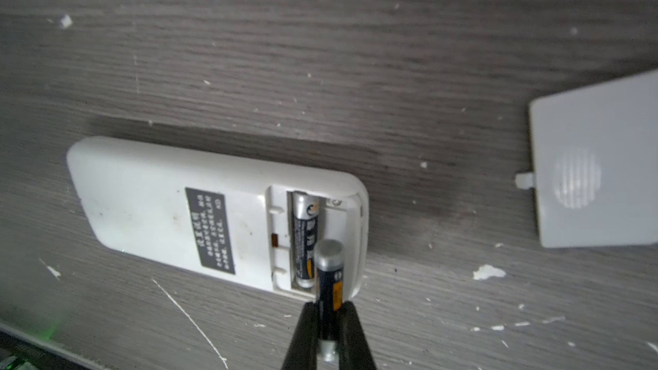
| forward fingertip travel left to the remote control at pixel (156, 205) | 27 millimetres. |
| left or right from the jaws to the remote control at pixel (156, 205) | Left. |
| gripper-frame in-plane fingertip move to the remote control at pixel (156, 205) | Left: 69 millimetres, up: 27 millimetres. |
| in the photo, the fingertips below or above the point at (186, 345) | Above. |
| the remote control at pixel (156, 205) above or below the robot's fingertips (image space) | Above. |
